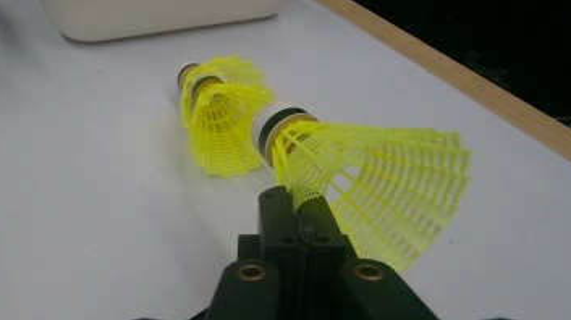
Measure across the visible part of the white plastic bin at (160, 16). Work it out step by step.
Actual span ≈ 19.9 cm
Edge pixels: (52, 20), (253, 20)
Span in pixels = 253 - 52 = 201 px
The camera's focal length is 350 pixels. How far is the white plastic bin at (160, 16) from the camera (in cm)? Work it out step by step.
Distance from the camera = focal length · actual span / span in pixels = 350 · 19.9 / 201 = 34.7 cm
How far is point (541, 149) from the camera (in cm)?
29.8
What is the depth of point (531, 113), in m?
0.37
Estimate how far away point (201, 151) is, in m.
0.24
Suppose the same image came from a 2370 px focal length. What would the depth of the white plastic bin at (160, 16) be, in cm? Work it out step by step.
Distance from the camera = focal length · actual span / span in pixels = 2370 · 19.9 / 201 = 234.6 cm
